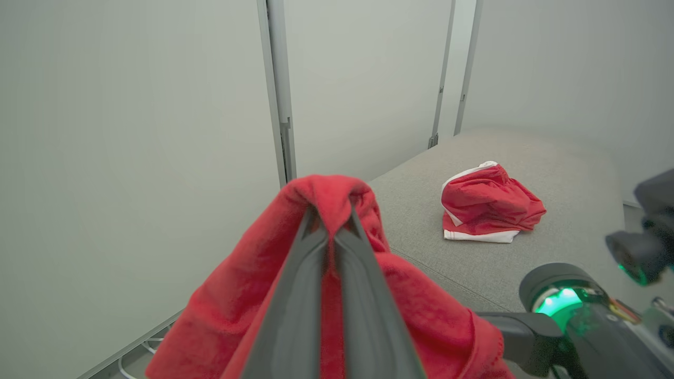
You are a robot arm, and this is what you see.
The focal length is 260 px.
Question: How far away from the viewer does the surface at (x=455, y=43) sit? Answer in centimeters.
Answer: 127.4 cm or so.

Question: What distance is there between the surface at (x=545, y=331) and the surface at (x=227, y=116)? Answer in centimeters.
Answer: Around 65.9 cm, point to point.

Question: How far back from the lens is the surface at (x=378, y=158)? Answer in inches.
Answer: Roughly 47.1 in.

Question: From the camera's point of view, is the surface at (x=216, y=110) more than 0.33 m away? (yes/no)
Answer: Yes

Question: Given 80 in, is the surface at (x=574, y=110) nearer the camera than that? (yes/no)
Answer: Yes

